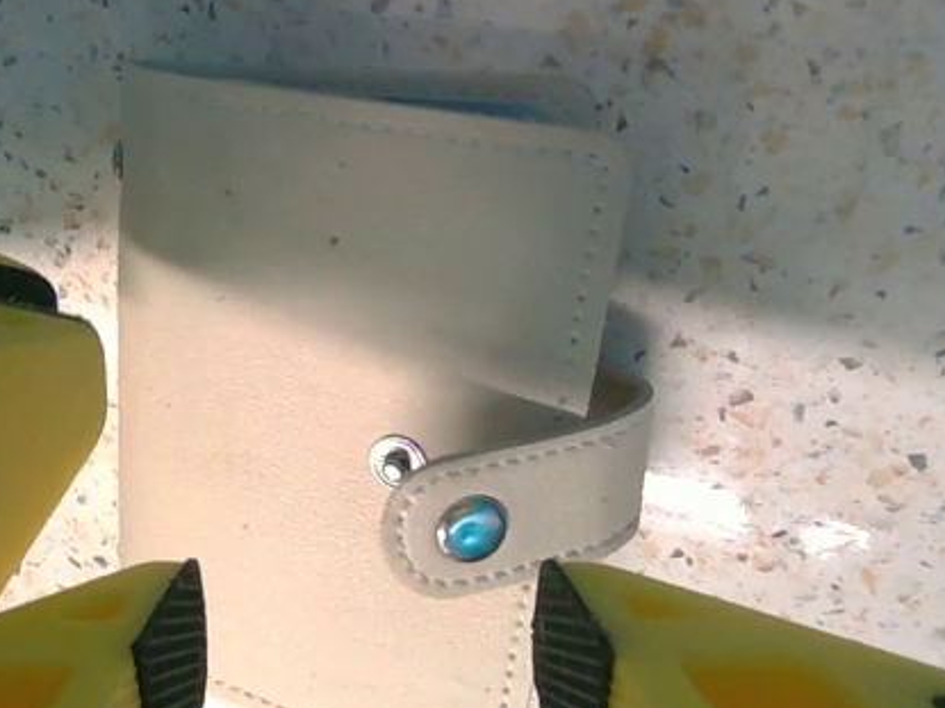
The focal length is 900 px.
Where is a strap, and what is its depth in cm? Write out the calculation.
Location: (563, 492)
Edges: (397, 572), (649, 439)
Size in the image = √((649 - 397)² + (572 - 439)²) = 285 px
Actual size ≈ 4.1 cm
Depth = focal length × actual size / size in the image = 900 × 4.1 / 285 = 12.9 cm
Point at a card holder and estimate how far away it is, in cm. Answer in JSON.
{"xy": [370, 260], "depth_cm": 12.6}
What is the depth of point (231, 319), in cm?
13.7
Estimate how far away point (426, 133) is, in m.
0.119
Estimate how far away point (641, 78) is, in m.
0.127
